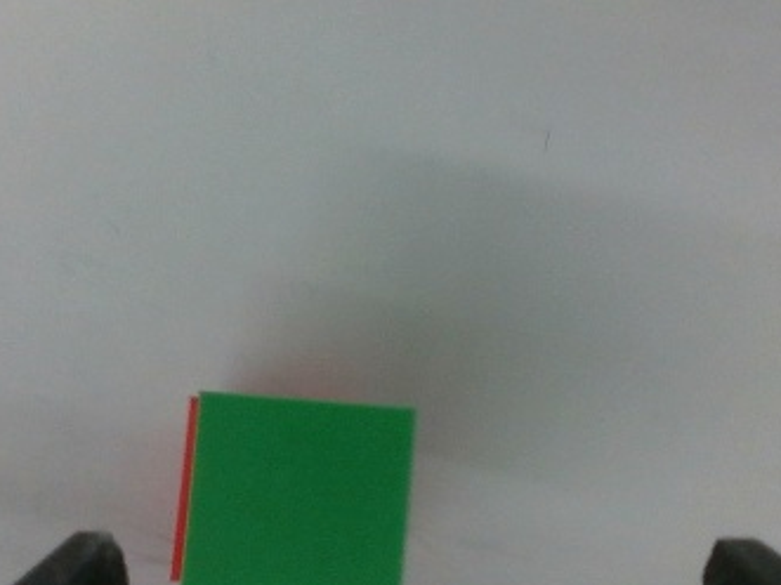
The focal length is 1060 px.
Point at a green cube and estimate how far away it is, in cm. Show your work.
Location: (300, 470)
Edges: (187, 501), (404, 518)
Apparent size = sqrt((404 - 187)**2 + (518 - 501)**2) = 218 px
True size ~ 4.9 cm
Distance = focal length * true size / apparent size = 1060 * 4.9 / 218 = 23.8 cm
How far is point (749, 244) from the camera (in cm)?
35.6
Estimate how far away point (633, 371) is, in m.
0.348
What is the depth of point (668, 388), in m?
0.347
